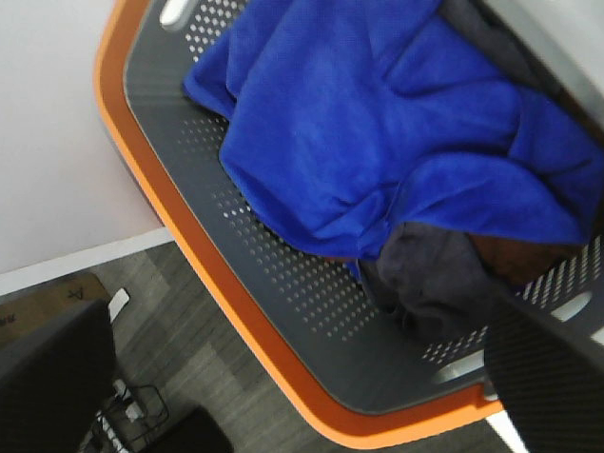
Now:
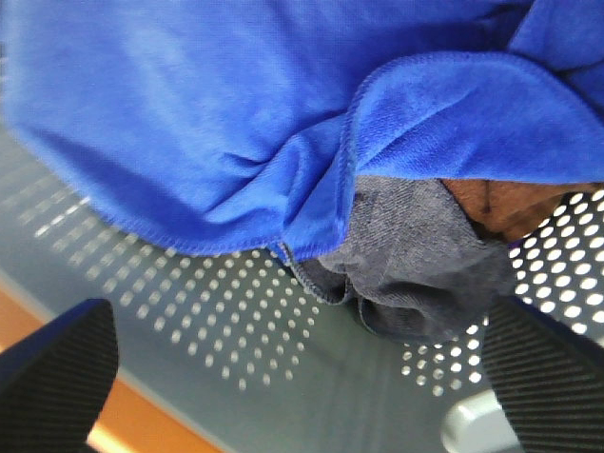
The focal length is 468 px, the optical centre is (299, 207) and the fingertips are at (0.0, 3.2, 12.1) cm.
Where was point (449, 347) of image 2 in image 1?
[455, 343]
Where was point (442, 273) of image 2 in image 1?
[460, 296]
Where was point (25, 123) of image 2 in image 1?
[229, 159]
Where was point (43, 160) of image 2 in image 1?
[233, 180]
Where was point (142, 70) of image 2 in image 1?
[297, 142]
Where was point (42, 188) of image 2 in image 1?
[230, 195]
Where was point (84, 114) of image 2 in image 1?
[259, 161]
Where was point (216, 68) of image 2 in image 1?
[338, 147]
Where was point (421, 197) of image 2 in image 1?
[452, 241]
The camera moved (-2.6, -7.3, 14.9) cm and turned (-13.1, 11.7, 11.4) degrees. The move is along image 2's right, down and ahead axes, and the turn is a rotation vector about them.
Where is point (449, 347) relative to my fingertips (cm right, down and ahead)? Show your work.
Match in image 1: (455, 343)
Lens distortion: small
Corrected for the turn = (455, 343) rotated by (13.1, -11.7, -11.4) degrees = (363, 208)
Parallax in y = 208 − 347 = -139 px
Pixels from centre = 208 − 207 = 1 px
Depth = (focal length × move down − pixels from centre × move ahead) ÷ parallax = (468 × (-7.3) − 1 × 14.9) ÷ (-139) = (-3416.4 − 14.9) ÷ (-139) = -3431.3 ÷ (-139) = 24.7 cm
Right of the camera = (x − centre x) × depth ÷ focal length = (449 − 299) × 24.7 ÷ 468 = 7.9 cm
Down from the camera = (y − centre y) × depth ÷ focal length = (347 − 207) × 24.7 ÷ 468 = 7.4 cm
From the fingertips = (right, down, depth) − fingertips = (7.9, 7.4, 24.7) − (0.0, 3.2, 12.1) = (7.9, 4.2, 12.6) cm
Is that point where the fingertips would close? no
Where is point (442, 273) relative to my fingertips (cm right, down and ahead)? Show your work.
Match in image 1: (460, 296)
Lens distortion: small
Corrected for the turn = (460, 296) rotated by (13.1, -11.7, -11.4) degrees = (361, 164)
Parallax in y = 164 − 273 = -109 px
Pixels from centre = 164 − 207 = -43 px
Depth = (focal length × move down − pixels from centre × move ahead) ÷ parallax = (468 × (-7.3) − (-43) × 14.9) ÷ (-109) = (-3416.4 − (-640.7)) ÷ (-109) = -2775.7 ÷ (-109) = 25.5 cm
Right of the camera = (x − centre x) × depth ÷ focal length = (442 − 299) × 25.5 ÷ 468 = 7.8 cm
Down from the camera = (y − centre y) × depth ÷ focal length = (273 − 207) × 25.5 ÷ 468 = 3.6 cm
From the fingertips = (right, down, depth) − fingertips = (7.8, 3.6, 25.5) − (0.0, 3.2, 12.1) = (7.8, 0.4, 13.4) cm
Is that point where the fingertips would close? no
